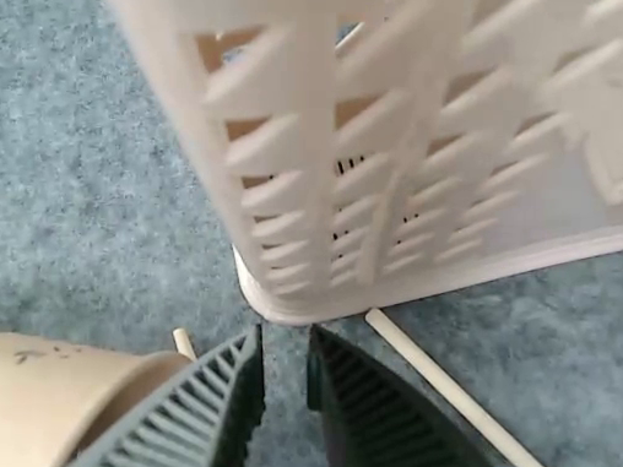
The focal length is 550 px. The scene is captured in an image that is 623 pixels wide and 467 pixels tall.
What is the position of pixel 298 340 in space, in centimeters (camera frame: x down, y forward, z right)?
(3.5, 17.8, -0.4)

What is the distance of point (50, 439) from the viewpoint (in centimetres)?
10.5

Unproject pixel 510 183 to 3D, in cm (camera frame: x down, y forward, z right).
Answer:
(-1.0, 11.4, 4.1)

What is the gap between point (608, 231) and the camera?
0.172m

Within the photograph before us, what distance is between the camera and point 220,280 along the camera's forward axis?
0.188m

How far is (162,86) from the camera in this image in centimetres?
6.8

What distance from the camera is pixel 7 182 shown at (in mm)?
206

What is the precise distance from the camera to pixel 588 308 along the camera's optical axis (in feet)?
0.582

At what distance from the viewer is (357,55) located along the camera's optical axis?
0.066 meters

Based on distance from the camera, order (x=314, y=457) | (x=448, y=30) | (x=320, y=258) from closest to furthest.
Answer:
(x=448, y=30) → (x=320, y=258) → (x=314, y=457)

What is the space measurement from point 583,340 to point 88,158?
0.600ft

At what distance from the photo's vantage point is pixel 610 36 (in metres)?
0.073

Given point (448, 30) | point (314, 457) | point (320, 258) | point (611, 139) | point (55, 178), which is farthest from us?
point (55, 178)

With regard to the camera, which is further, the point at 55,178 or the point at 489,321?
the point at 55,178

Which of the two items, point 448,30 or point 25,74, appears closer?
point 448,30

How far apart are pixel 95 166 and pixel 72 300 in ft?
0.168

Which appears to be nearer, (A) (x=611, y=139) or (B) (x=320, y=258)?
(A) (x=611, y=139)

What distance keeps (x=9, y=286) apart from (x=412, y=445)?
0.516ft

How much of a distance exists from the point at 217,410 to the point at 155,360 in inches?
1.49

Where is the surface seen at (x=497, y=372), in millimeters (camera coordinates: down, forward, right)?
(44, 172, 58)

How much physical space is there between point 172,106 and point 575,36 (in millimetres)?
53

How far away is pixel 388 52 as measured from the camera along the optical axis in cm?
6.6

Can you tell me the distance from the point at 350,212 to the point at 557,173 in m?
0.045
